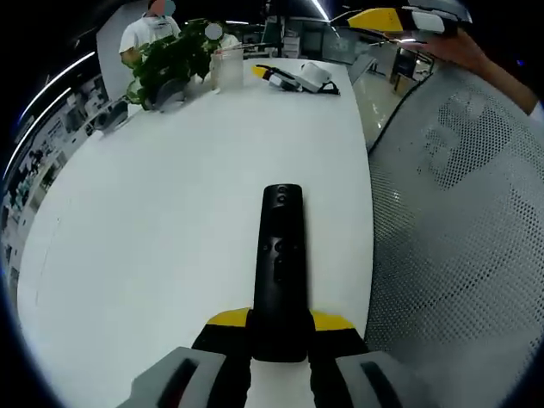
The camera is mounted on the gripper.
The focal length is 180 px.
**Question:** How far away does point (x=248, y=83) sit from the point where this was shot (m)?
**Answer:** It's about 0.480 m away.

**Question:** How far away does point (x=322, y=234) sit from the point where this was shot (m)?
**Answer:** 0.156 m from the camera.

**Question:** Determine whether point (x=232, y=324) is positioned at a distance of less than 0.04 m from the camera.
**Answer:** No

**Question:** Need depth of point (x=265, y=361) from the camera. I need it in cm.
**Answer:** The depth is 9.2 cm.

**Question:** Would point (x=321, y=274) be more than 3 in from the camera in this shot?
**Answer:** Yes

